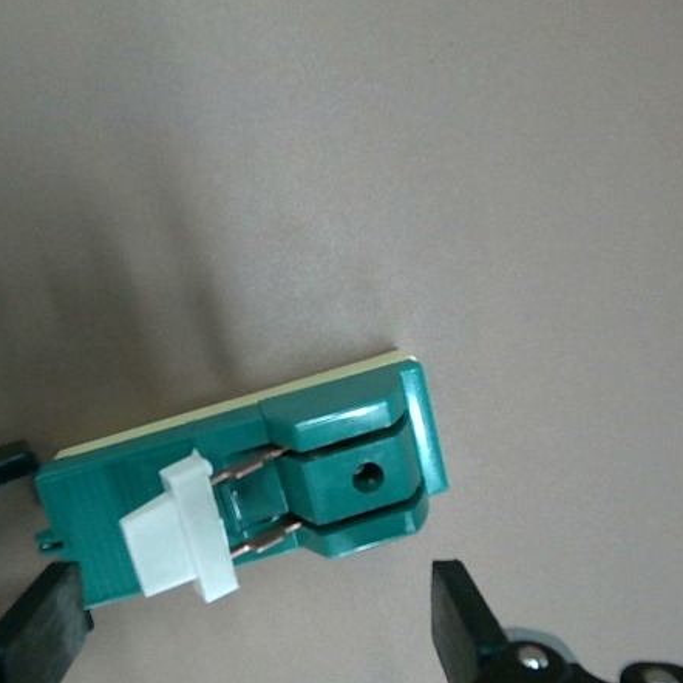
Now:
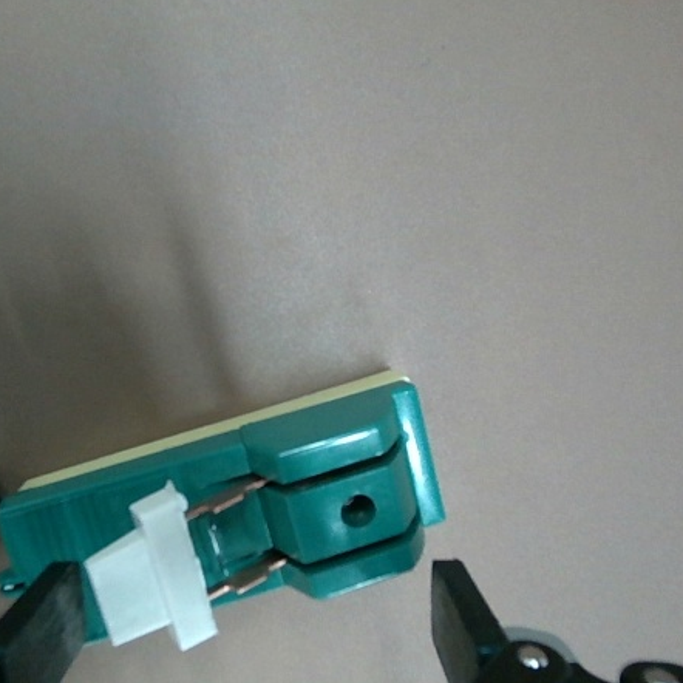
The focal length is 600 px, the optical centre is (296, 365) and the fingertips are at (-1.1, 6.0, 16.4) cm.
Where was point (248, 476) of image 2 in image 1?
[266, 446]
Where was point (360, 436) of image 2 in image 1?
[370, 409]
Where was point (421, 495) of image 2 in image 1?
[425, 466]
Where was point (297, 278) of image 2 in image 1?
[311, 264]
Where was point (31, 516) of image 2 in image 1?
[68, 481]
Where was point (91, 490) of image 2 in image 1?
[123, 458]
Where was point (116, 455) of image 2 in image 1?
[143, 427]
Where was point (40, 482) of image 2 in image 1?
[75, 451]
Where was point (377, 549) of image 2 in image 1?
[385, 513]
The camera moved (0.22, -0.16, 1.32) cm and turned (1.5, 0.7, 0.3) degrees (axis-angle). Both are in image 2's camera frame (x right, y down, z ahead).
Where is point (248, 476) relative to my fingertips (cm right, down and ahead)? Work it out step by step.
Same point in image 1: (266, 446)
Lens distortion: small
Corrected for the turn = (266, 446) rotated by (-1.5, -0.7, -0.3) degrees = (259, 462)
Disparity in y = 462 - 476 = -14 px
Pixels from centre = 462 - 365 = 97 px
Depth = (focal length * move down - pixels from centre * move ahead) / disparity = (600 * (-0.16) - 97 * 1.32) / (-14) = (-96 - 128.04) / (-14) = -224.04 / (-14) = 16.0 cm
Right of the camera = (x - centre x) * depth / focal length = (248 - 296) * 16.0 / 600 = -1.3 cm
Down from the camera = (y - centre y) * depth / focal length = (476 - 365) * 16.0 / 600 = 3.0 cm
From the fingertips = (right, down, depth) - fingertips = (-1.3, 3.0, 16.0) - (-1.1, 6.0, 16.4) = (-0.2, -3.0, -0.4) cm
If I closed now, would that point be between the fingertips? no
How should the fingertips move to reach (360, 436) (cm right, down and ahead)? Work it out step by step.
Same point in image 1: (370, 409)
Lens distortion: small
Corrected for the turn = (370, 409) rotated by (-1.5, -0.7, -0.3) degrees = (363, 424)
Disparity in y = 424 - 436 = -12 px
Pixels from centre = 424 - 365 = 59 px
Depth = (focal length * move down - pixels from centre * move ahead) / disparity = (600 * (-0.16) - 59 * 1.32) / (-12) = (-96 - 77.88) / (-12) = -173.88 / (-12) = 14.5 cm
Right of the camera = (x - centre x) * depth / focal length = (360 - 296) * 14.5 / 600 = 1.5 cm
Down from the camera = (y - centre y) * depth / focal length = (436 - 365) * 14.5 / 600 = 1.7 cm
From the fingertips = (right, down, depth) - fingertips = (1.5, 1.7, 14.5) - (-1.1, 6.0, 16.4) = (2.6, -4.3, -1.9) cm
If I closed now, would that point be between the fingertips? no
